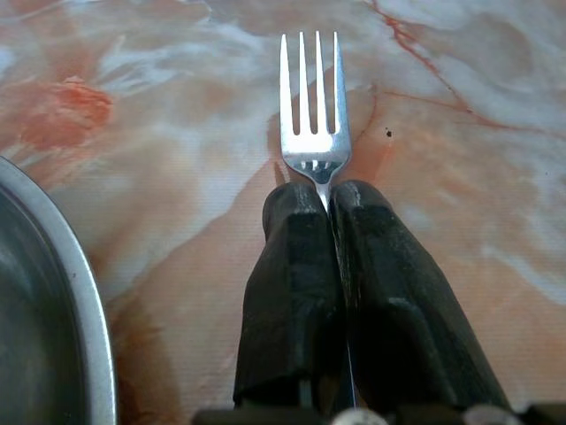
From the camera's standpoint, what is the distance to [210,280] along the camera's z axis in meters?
0.109

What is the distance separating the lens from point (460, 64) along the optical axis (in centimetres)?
18.1

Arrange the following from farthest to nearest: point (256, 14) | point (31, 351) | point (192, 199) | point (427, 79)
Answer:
point (256, 14), point (427, 79), point (192, 199), point (31, 351)

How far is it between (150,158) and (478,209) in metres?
0.124

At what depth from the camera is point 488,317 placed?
4.34 inches

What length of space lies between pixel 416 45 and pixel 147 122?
0.143 meters

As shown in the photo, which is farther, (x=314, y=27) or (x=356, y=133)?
(x=314, y=27)

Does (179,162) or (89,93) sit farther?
(89,93)

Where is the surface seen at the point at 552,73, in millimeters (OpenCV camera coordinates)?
(139, -69, 182)

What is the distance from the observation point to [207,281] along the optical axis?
10.9 centimetres

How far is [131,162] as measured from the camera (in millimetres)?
133

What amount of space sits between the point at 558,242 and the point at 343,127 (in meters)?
0.088

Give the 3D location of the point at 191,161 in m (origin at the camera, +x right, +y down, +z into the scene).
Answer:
(-0.034, -0.017, 0.134)

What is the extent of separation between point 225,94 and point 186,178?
4.9 centimetres

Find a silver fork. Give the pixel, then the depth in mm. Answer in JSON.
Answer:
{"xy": [316, 150], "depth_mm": 136}

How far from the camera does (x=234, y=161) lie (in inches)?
5.31

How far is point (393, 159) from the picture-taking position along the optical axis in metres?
0.141

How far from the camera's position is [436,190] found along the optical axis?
0.135m
